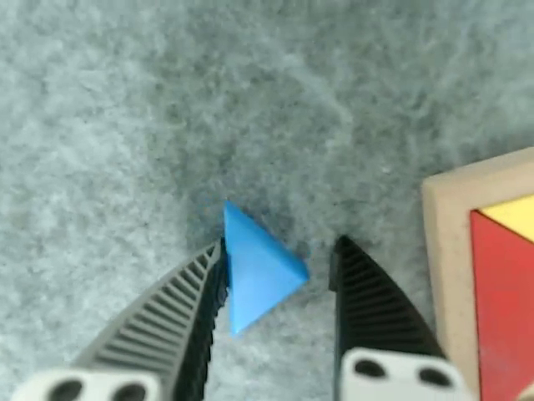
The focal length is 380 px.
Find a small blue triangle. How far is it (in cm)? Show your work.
Pixel: (255, 271)
Edge pixels: (229, 268), (304, 263)
Span in the image = sqrt((304 - 229)^2 + (268 - 263)^2) = 75 px
Real span: about 2.4 cm
Distance from the camera = focal length * real span / span in the image = 380 * 2.4 / 75 = 12.2 cm
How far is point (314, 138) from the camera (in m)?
0.107
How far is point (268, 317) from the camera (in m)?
0.133
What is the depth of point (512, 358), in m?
0.134
